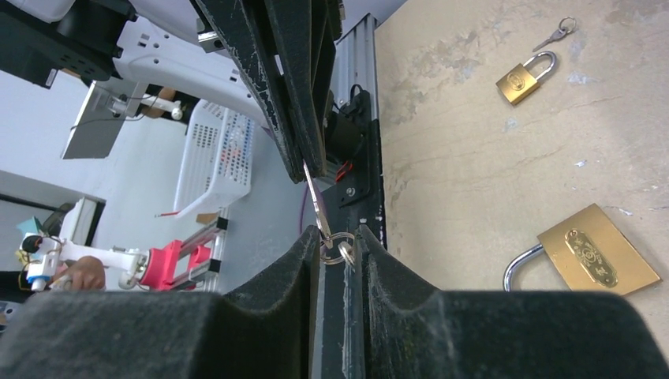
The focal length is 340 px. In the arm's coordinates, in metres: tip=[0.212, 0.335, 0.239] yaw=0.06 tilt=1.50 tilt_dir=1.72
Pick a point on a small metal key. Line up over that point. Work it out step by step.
Small metal key: at (565, 31)
Going straight down, the gripper lands at: (549, 311)
Error right in the picture: about 0.099 m
Error up in the picture: about 0.256 m
Picture right, in the arm's axes = (cos(yaw), sin(yaw)) = (cos(0.06), sin(0.06)) = (0.998, 0.060)
Picture up, in the arm's axes = (-sin(yaw), cos(yaw)) = (-0.060, 0.998)
Move = error right * picture right + error up * picture up = 0.099 * (0.998, 0.060) + 0.256 * (-0.060, 0.998) = (0.083, 0.261) m
Goal = tip + move = (0.212, 0.335) + (0.083, 0.261) = (0.295, 0.596) m
Length of the move = sqrt(0.083^2 + 0.261^2) = 0.274 m
Lined up before the move (within 0.02 m)? 0.274 >= 0.02, so no
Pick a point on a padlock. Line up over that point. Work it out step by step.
Padlock: at (517, 84)
Going straight down, the gripper lands at: (549, 311)
Error right in the picture: about 0.042 m, after correcting for the viewing angle (in raw pixels, the point is left of the landing spot)
Error up in the picture: about 0.219 m
Picture right, in the arm's axes = (cos(yaw), sin(yaw)) = (cos(0.06), sin(0.06)) = (0.998, 0.060)
Picture up, in the arm's axes = (-sin(yaw), cos(yaw)) = (-0.060, 0.998)
Move = error right * picture right + error up * picture up = 0.042 * (0.998, 0.060) + 0.219 * (-0.060, 0.998) = (0.029, 0.221) m
Goal = tip + move = (0.212, 0.335) + (0.029, 0.221) = (0.241, 0.556) m
Length of the move = sqrt(0.029^2 + 0.221^2) = 0.223 m
Lined up before the move (within 0.02 m)? 0.223 >= 0.02, so no
